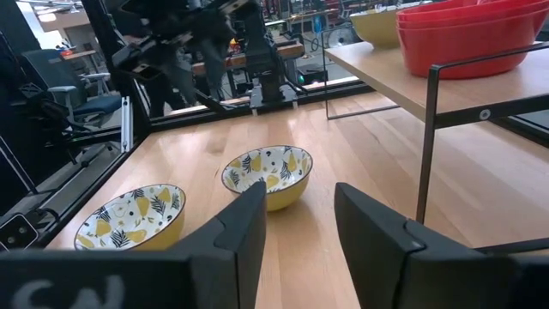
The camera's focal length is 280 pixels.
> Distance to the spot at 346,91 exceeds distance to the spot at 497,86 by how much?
0.513m
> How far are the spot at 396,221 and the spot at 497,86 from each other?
0.210m
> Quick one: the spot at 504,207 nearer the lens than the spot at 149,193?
yes
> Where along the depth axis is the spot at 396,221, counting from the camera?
0.074m
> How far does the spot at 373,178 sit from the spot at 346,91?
0.387m
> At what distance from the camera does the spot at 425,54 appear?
0.250m
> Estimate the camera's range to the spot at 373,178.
0.398m
